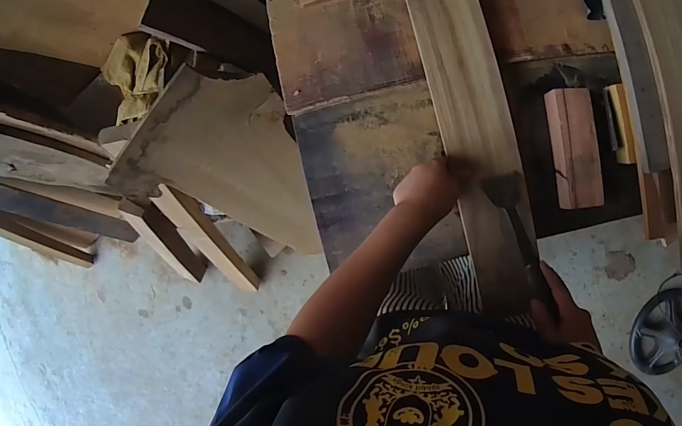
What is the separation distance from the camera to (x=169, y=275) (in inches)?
58.12

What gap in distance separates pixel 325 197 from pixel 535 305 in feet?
1.10

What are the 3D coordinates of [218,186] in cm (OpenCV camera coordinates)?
(-29.2, -6.9, 92.6)

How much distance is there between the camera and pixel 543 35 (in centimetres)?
51.7

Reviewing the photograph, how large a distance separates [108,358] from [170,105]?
1.44 m

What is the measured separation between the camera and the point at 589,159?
49.6 cm

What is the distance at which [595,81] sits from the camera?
0.53m

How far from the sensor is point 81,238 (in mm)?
1452

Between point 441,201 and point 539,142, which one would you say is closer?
point 441,201

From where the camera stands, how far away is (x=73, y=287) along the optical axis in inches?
60.97

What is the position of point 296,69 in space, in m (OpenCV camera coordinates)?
(-0.075, -0.213, 0.574)

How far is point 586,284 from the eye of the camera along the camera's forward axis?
49.95 inches

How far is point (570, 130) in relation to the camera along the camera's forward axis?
0.50 m

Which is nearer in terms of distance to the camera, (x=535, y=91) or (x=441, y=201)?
(x=441, y=201)

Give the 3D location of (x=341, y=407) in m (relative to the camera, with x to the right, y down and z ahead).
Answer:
(-0.004, 0.111, 0.214)

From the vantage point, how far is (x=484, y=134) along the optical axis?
528mm

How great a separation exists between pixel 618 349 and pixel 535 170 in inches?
48.70

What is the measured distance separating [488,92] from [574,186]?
0.18 metres

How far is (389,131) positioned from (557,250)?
3.329 feet

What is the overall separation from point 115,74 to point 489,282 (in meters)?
0.99
